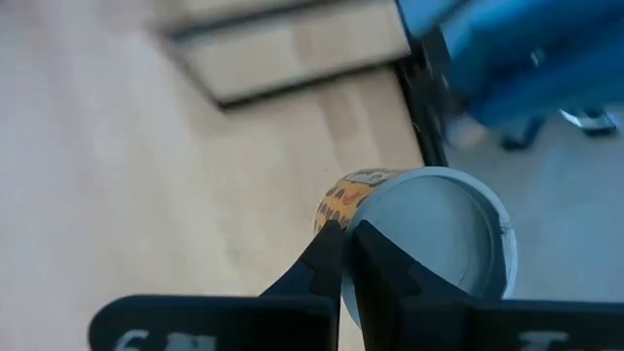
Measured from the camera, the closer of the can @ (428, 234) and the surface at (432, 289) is the surface at (432, 289).
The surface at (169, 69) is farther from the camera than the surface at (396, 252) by 25 centimeters.
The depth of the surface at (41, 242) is 31 centimeters.
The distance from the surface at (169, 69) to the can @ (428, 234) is 32 centimeters.
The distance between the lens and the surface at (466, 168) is 38 centimeters.
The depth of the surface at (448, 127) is 36 centimeters.
